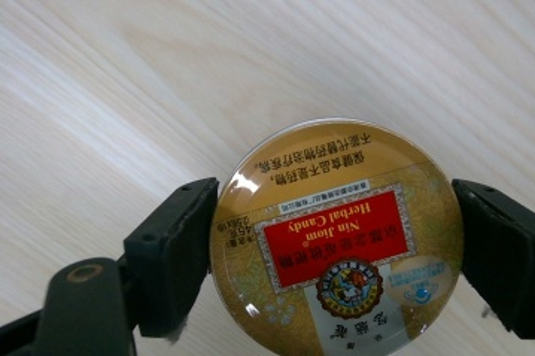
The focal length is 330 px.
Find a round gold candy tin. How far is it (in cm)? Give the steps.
Position in the image: (337, 228)
Edge pixels: (212, 237), (462, 237)
Size in the image = 462 - 212 = 250 px
Actual size ≈ 6.0 cm
Distance = focal length · actual size / size in the image = 330 · 6.0 / 250 = 7.9 cm
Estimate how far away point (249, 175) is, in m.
0.074
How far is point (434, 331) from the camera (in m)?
0.167
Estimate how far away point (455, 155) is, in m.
0.161
